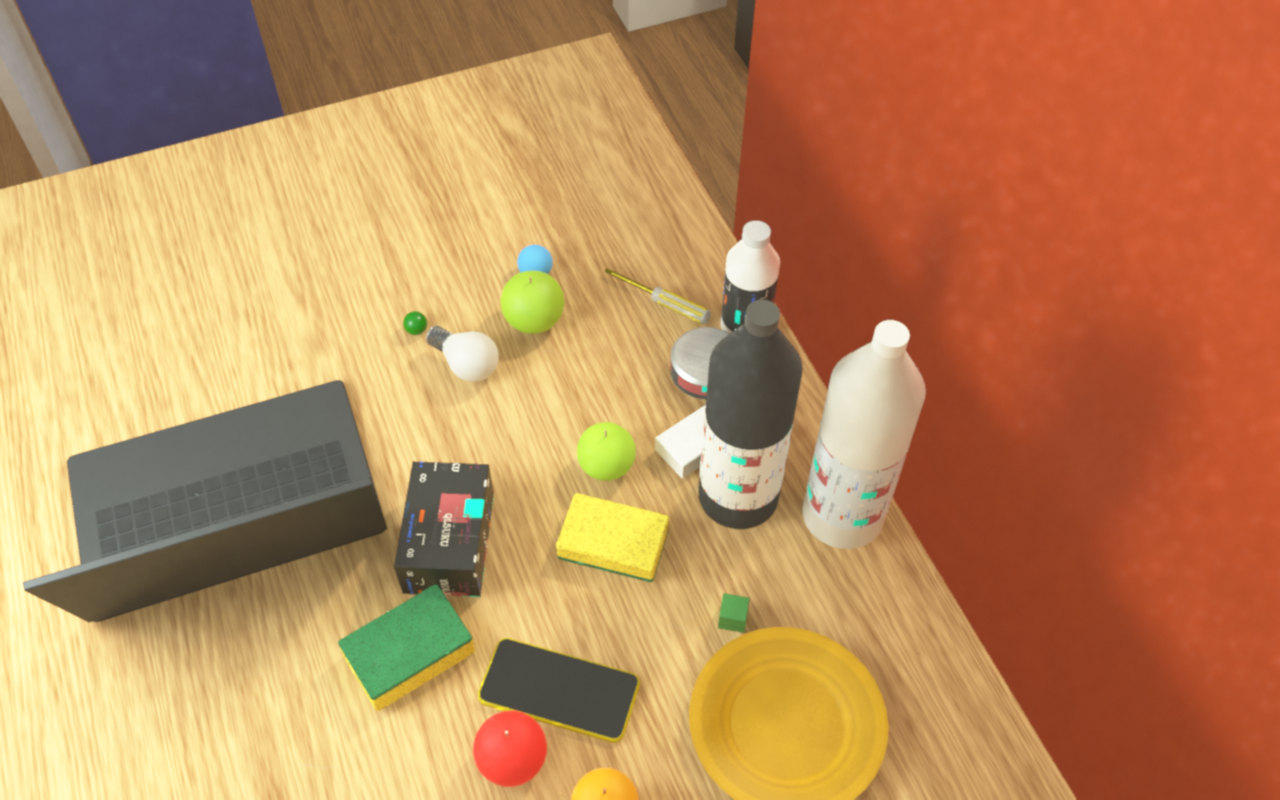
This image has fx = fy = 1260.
In this photo, does the bulb at <465, 352> lie less than 3ft from the point the shot was taken from? Write 1 for yes and 0 for no.
Answer: 0
Which one is closer up, the screwdriver at <670, 300> or the box at <445, 528>? Answer in a sentence.
Answer: From the camera's viewpoint, the closer of the screwdriver at <670, 300> and the box at <445, 528> is the box.
depth from camera for the sponge at <613, 537>
Answer in feet. A rough figure will do. Answer in a sentence.
Answer: The z-distance from the camera to the sponge at <613, 537> is 4ft.
I'm trying to figure out if the point at <438, 218> or the point at <420, 617> is closer to the camera. Which? Answer in a sentence.
Answer: Looking at the point at <438, 218> and the point at <420, 617>, the camera sits closer to the point at <420, 617>.
Work out how far the point at <134, 522> is from the camera's viewpoint. Answer in feet. A rough figure will do. Answer in a sentence.
Answer: The point at <134, 522> is at a depth of 4ft.
